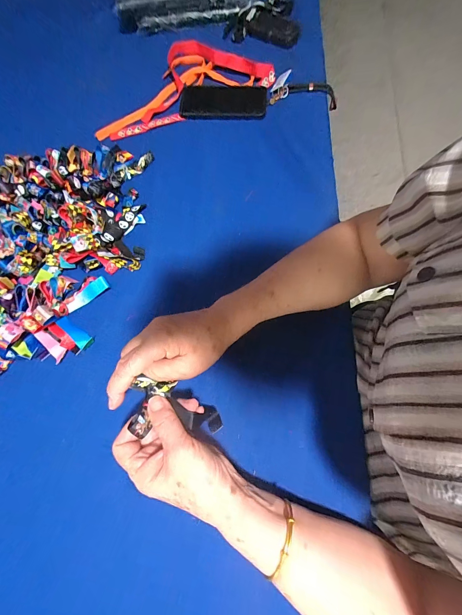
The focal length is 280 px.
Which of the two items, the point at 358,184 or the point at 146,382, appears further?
the point at 358,184

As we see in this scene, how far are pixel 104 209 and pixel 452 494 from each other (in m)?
0.52

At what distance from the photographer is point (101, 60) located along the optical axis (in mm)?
706

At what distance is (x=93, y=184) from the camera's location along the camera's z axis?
1.479 feet

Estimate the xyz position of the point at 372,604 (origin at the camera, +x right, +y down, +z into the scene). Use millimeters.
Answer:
(121, 254, 236)

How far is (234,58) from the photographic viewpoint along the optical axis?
1.834ft

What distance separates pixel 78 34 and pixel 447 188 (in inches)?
34.69

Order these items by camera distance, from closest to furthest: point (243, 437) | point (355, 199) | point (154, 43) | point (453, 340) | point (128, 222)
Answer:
point (453, 340) < point (243, 437) < point (128, 222) < point (154, 43) < point (355, 199)

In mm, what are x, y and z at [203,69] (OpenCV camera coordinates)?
(-56, -483, 562)

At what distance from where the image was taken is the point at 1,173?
474 millimetres

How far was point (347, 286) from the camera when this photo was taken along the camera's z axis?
0.36m

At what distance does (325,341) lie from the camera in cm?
43.8

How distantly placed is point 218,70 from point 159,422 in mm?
685

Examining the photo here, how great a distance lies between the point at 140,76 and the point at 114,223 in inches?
22.22

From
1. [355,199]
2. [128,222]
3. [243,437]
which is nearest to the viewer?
[243,437]

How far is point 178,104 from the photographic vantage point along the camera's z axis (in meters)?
0.55

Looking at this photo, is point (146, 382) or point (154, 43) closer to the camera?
point (146, 382)

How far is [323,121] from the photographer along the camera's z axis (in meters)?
0.55

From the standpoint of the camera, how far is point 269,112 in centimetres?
52.9

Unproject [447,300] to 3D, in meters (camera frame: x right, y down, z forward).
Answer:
(0.150, -0.004, 0.192)

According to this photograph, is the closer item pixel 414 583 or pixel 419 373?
pixel 419 373

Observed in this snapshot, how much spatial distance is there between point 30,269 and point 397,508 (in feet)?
1.87

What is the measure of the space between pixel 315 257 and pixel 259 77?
0.45 meters
